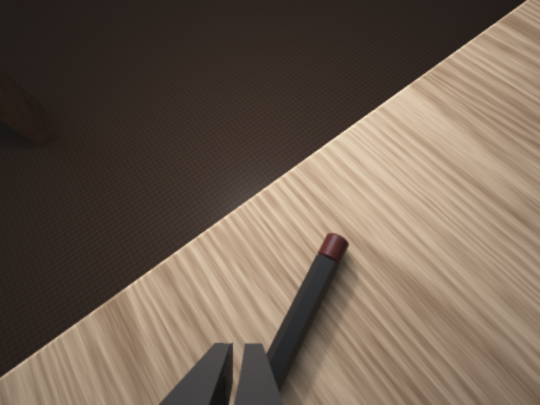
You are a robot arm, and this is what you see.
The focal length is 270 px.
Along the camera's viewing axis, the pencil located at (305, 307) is 0.105 metres out.
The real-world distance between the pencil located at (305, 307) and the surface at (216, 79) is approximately 1.323 metres.
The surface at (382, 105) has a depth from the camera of 0.150 metres.
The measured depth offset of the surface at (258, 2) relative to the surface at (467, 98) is 1.289 metres.
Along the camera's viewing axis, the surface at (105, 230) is 1.012 metres out.
